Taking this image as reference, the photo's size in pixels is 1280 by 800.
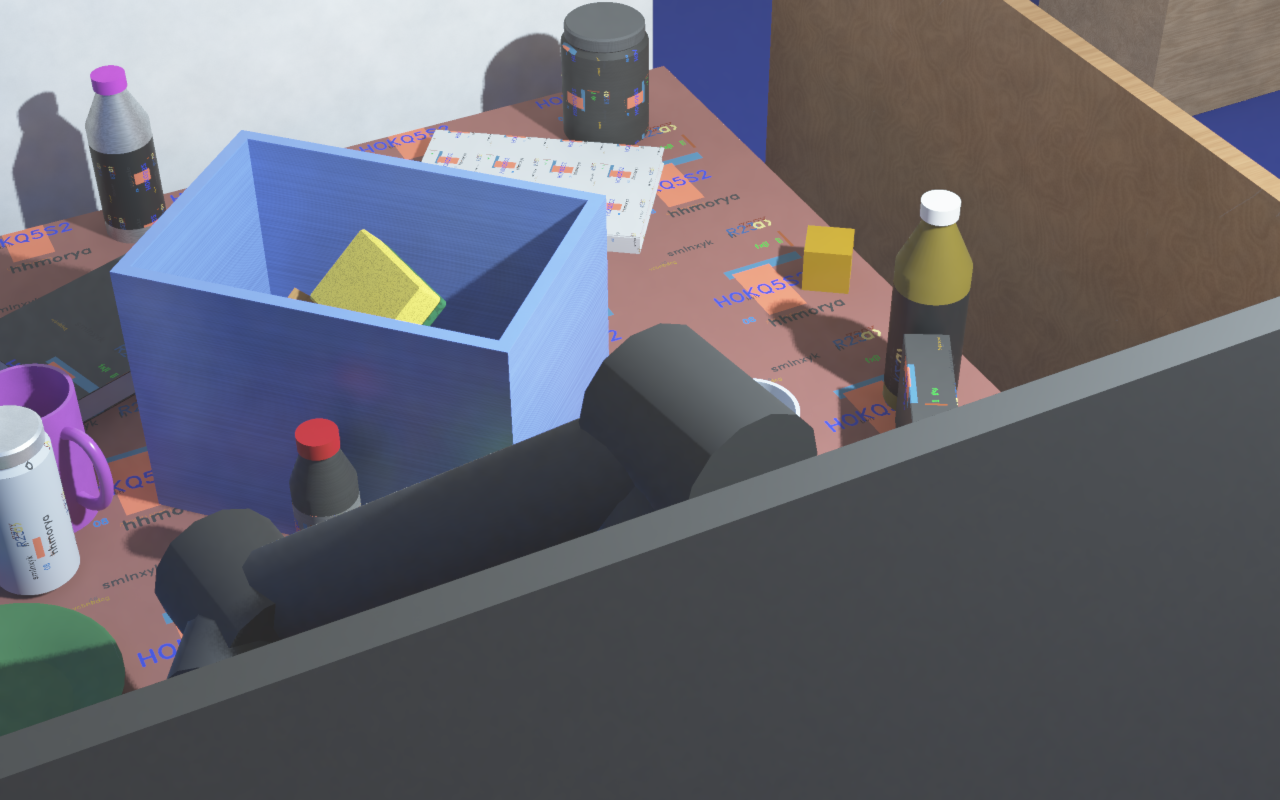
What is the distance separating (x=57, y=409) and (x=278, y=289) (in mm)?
237

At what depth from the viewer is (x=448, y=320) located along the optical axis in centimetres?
156.3

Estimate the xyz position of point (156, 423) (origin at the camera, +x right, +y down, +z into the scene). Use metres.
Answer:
(-0.360, 0.017, 1.460)

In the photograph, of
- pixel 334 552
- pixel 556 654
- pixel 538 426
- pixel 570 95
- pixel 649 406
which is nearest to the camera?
pixel 556 654

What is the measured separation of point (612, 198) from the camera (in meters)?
1.814

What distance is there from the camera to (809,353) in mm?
1661

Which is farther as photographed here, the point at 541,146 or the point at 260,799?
the point at 541,146

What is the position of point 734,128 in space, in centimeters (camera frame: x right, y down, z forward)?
(15.6, -44.7, 322.7)

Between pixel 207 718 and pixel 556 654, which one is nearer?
pixel 207 718

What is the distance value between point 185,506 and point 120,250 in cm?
37.2

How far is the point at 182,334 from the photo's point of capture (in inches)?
54.83

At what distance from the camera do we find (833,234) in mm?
1726

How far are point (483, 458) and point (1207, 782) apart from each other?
45.8 centimetres

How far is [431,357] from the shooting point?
4.360ft

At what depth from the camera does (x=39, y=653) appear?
138.6 centimetres

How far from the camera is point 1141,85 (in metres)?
1.578

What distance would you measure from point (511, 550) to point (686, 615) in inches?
10.74
